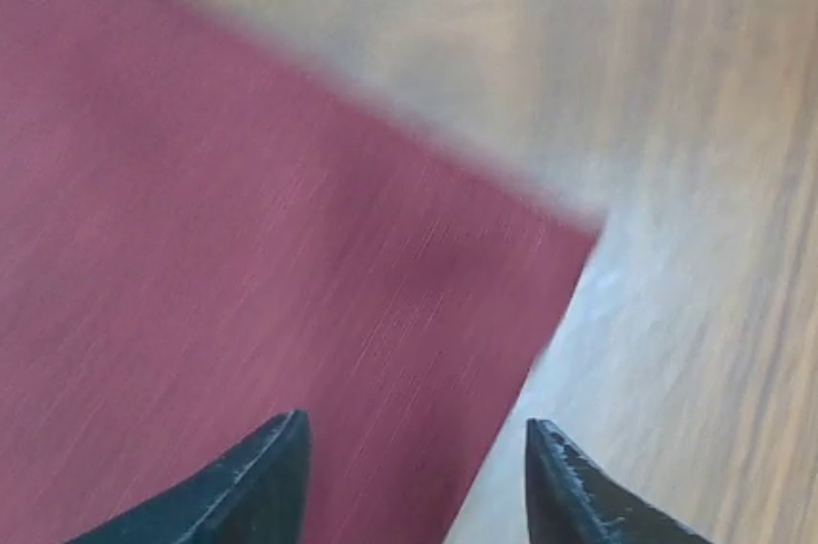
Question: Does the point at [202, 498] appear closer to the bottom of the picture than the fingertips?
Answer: Yes.

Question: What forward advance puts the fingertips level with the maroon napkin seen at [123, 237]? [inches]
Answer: The maroon napkin: 2.5 inches.

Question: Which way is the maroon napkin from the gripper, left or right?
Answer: left

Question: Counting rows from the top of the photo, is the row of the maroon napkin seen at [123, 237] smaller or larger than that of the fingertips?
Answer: The row number is smaller for the maroon napkin seen at [123, 237].

